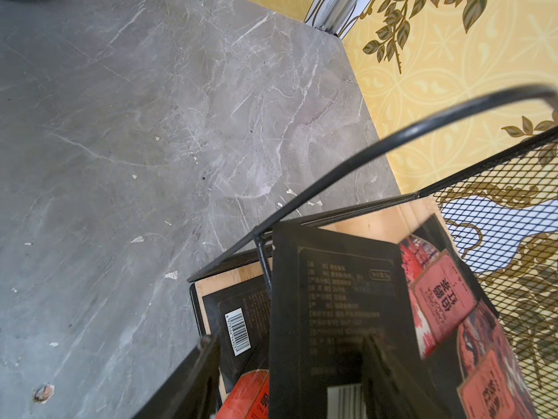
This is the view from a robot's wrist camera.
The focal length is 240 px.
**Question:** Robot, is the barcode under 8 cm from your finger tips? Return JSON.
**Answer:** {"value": false}

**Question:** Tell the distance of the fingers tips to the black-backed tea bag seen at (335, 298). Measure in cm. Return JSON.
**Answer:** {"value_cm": 2.7}

